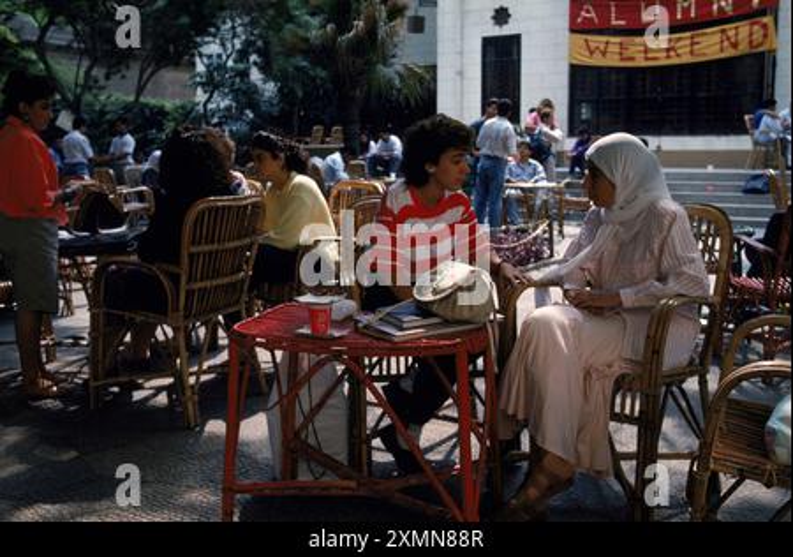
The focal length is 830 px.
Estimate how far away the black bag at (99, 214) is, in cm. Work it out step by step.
Opposite edges: (75, 214), (126, 214)
Real size ≈ 27.5 cm
Size in the image = 126 - 75 = 51 px
Depth = focal length · real size / size in the image = 830 · 27.5 / 51 = 447.5 cm
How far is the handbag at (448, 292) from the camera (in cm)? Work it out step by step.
Opposite edges: (412, 292), (494, 292)
Real size ≈ 25.3 cm
Size in the image = 494 - 412 = 82 px
Depth = focal length · real size / size in the image = 830 · 25.3 / 82 = 256.1 cm
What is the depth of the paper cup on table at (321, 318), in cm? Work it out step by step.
Opposite edges: (319, 303), (319, 336)
Real size ≈ 9.8 cm
Size in the image = 336 - 303 = 33 px
Depth = focal length · real size / size in the image = 830 · 9.8 / 33 = 246.5 cm
